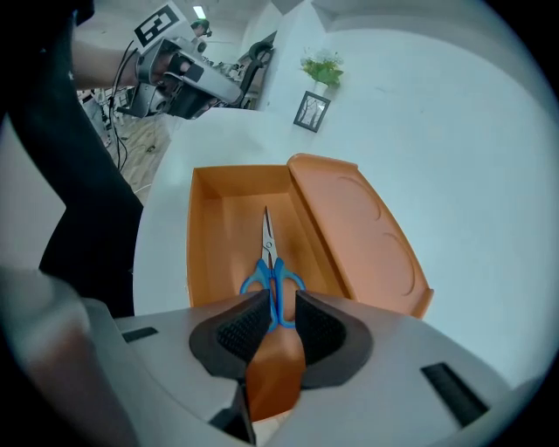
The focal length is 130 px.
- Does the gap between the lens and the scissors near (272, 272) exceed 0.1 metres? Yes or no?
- Yes
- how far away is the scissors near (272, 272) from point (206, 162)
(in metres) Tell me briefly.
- ~0.302 metres
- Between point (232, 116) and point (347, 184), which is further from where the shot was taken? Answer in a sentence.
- Point (232, 116) sits farther back.
